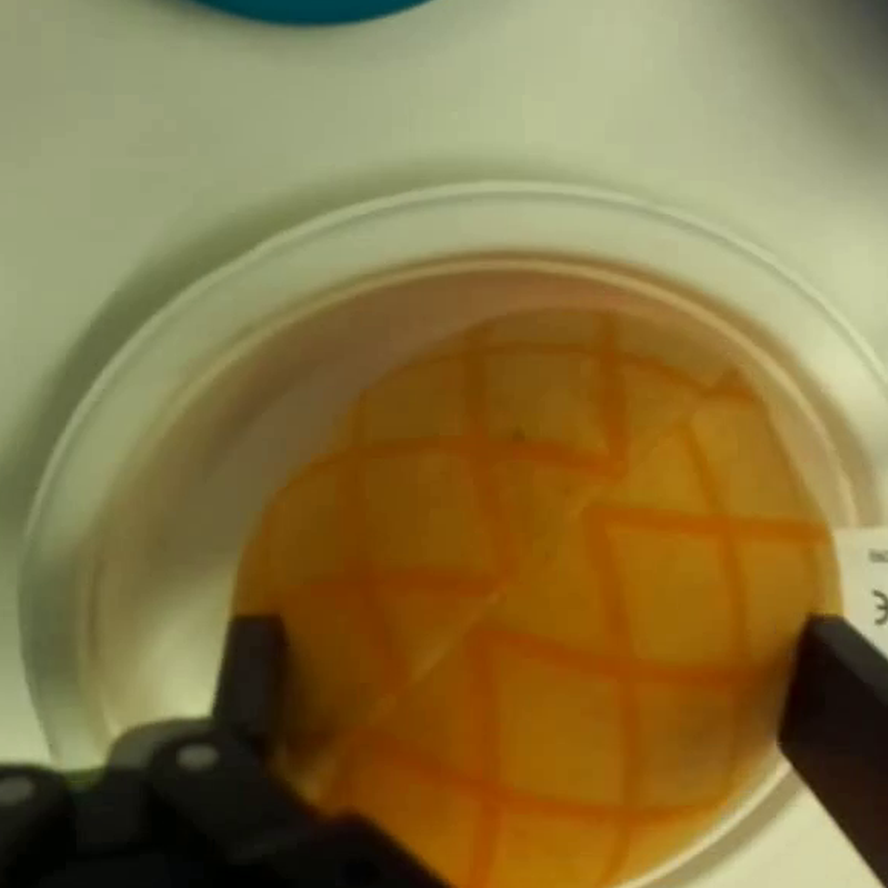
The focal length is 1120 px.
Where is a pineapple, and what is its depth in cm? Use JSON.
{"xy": [556, 555], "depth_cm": 14.4}
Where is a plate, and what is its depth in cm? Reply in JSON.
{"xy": [495, 219], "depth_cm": 19.0}
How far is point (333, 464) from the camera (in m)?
0.165
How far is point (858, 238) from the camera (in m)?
0.209
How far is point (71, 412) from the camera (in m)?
0.219
